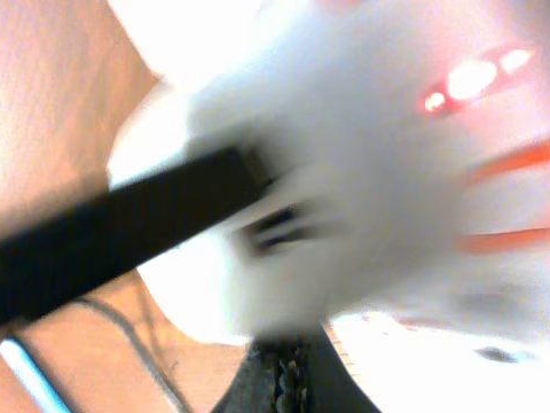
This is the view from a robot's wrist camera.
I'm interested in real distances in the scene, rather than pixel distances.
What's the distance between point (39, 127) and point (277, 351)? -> 19.4 cm.
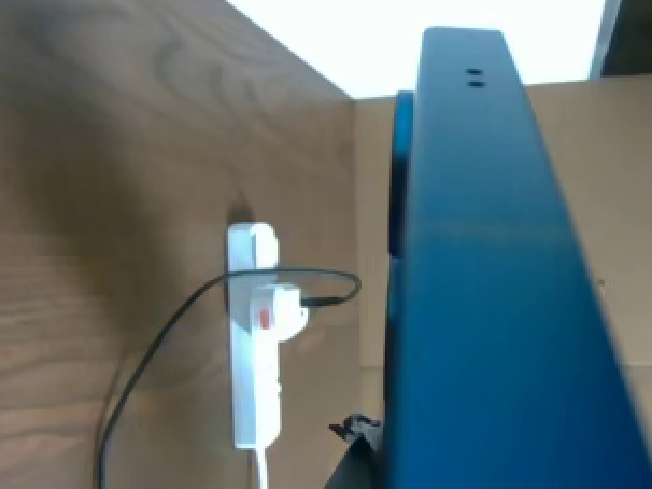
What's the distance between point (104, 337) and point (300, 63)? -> 48.4 cm.
